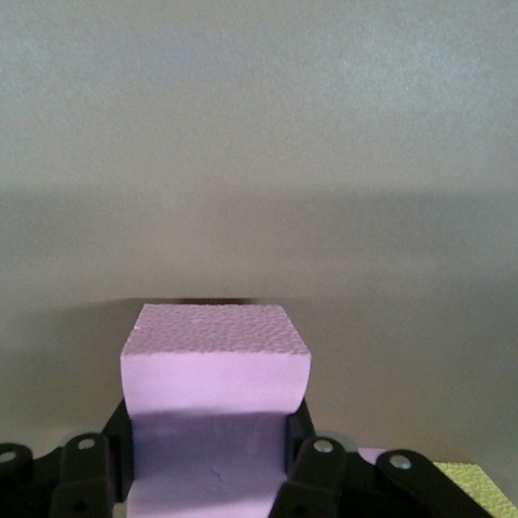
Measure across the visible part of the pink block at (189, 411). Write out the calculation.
Real size ~ 5.4 cm
Endpoints: (128, 411), (295, 411)
Apparent size = 295 - 128 = 167 px
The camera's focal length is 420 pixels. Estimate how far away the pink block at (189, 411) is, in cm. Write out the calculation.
Depth = focal length * real size / apparent size = 420 * 5.4 / 167 = 13.6 cm
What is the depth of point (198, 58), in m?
0.17
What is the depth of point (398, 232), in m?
0.20
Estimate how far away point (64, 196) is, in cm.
18.3
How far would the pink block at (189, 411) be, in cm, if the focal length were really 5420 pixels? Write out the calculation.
Depth = focal length * real size / apparent size = 5420 * 5.4 / 167 = 175.3 cm
